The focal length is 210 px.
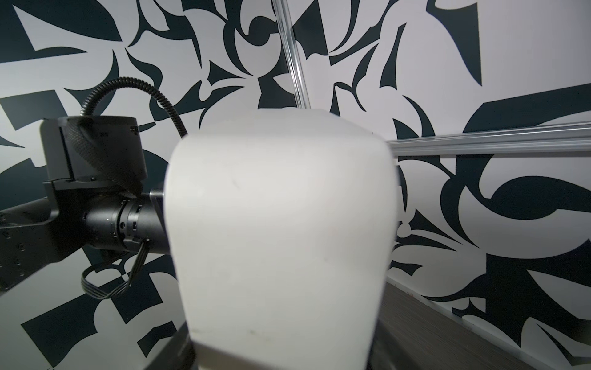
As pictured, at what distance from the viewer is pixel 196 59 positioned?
57.9 cm

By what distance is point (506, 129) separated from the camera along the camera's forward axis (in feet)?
1.083

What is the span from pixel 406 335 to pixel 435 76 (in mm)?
459

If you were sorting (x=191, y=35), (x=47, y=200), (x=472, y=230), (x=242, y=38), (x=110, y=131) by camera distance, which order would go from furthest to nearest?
(x=242, y=38) → (x=191, y=35) → (x=472, y=230) → (x=47, y=200) → (x=110, y=131)

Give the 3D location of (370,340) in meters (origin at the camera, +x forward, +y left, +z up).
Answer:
(0.070, -0.029, -0.049)

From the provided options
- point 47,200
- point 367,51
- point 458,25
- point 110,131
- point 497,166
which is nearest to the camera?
point 110,131

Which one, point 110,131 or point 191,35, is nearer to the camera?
point 110,131

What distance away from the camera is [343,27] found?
51.3cm

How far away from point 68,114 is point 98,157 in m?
0.460

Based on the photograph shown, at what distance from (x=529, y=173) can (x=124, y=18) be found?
873 mm

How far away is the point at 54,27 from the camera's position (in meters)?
0.445

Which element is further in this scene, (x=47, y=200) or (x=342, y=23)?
(x=342, y=23)

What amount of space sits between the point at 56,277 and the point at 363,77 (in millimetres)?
879

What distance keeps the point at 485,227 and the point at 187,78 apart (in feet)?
2.535

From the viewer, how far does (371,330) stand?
68 millimetres

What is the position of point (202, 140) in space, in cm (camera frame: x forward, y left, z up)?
(5.6, 2.2, 1.2)

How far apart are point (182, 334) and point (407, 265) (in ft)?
2.244

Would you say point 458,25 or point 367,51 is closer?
point 458,25

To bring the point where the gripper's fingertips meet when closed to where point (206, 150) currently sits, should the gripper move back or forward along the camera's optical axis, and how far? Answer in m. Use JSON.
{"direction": "back", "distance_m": 0.041}

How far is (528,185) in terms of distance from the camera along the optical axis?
1.104 ft

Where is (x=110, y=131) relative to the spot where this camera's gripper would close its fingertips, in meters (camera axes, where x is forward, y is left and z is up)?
(0.089, 0.156, 0.097)

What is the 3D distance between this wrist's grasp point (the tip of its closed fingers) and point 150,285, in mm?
668

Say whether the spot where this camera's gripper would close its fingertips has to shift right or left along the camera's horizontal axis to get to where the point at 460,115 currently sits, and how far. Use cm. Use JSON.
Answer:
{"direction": "right", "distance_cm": 32.0}

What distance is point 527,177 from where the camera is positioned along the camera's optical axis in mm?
335

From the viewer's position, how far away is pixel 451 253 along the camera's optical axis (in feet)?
1.579

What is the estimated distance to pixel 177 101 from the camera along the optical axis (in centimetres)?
56.9

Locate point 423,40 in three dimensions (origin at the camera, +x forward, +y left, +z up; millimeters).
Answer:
(381, -257, 252)
